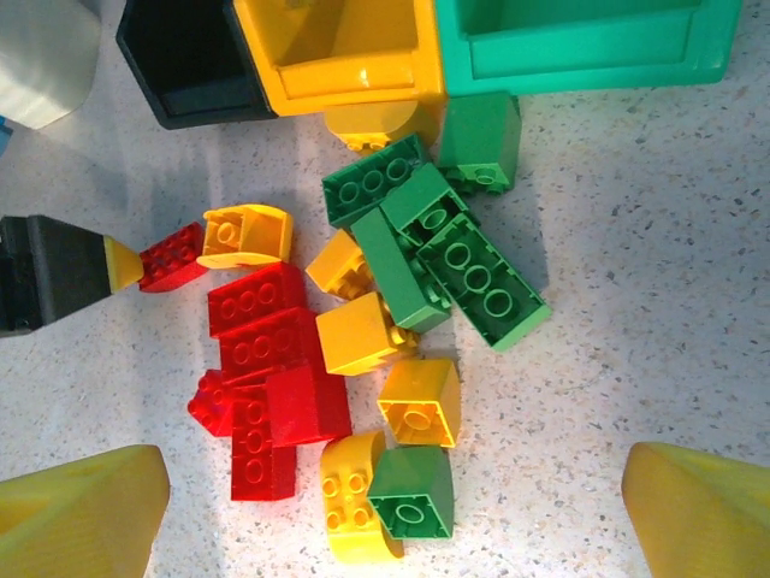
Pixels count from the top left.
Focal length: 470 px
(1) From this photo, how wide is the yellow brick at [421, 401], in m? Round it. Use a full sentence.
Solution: A grasp on the yellow brick at [421, 401] requires a jaw opening of about 0.04 m.
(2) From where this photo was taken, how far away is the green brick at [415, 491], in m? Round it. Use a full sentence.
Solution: In this image, the depth of the green brick at [415, 491] is roughly 0.21 m.
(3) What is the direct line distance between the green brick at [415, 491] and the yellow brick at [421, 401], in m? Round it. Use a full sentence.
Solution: As the crow flies, the green brick at [415, 491] to the yellow brick at [421, 401] is 0.04 m.
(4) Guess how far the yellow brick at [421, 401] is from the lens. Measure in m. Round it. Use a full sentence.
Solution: Seen from the camera, the yellow brick at [421, 401] lies at a depth of 0.21 m.
